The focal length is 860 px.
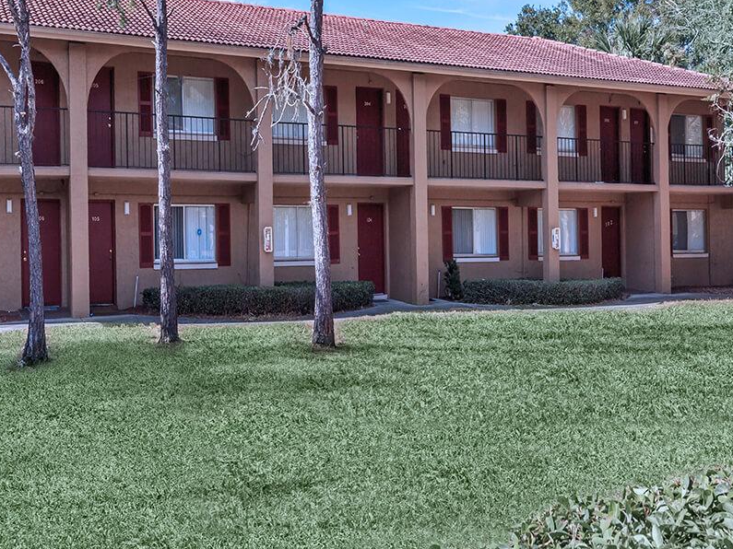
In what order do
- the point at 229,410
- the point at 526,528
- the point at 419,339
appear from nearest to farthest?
the point at 526,528 < the point at 229,410 < the point at 419,339

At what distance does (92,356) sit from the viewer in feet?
38.3

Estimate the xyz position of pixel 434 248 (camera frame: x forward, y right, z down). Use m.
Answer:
(22.50, 1.80, -0.69)

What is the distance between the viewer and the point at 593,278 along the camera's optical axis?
24.0 m

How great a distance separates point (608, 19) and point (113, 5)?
3427cm

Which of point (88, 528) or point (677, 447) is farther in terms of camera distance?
point (677, 447)

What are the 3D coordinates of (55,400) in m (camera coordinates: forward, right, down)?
(9.23, -3.29, 1.33)

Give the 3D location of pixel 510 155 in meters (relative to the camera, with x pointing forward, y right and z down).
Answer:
(23.19, 3.93, -3.26)

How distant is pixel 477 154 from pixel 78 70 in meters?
10.4

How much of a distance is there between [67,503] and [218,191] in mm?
14548

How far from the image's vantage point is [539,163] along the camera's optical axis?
2328 centimetres

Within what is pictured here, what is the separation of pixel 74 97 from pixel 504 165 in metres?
11.3

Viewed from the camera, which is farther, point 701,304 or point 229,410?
point 701,304

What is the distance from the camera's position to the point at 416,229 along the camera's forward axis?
805 inches

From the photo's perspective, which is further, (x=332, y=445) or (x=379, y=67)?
(x=379, y=67)

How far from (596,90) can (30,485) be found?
794 inches

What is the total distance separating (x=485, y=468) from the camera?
6.77m

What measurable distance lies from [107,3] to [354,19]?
11.3m

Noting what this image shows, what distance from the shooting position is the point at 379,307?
19.7m

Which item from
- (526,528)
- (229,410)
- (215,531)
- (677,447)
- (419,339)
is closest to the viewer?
(526,528)

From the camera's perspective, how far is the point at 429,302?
20.7 meters

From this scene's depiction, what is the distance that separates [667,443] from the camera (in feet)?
24.1

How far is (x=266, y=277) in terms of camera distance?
1896 cm
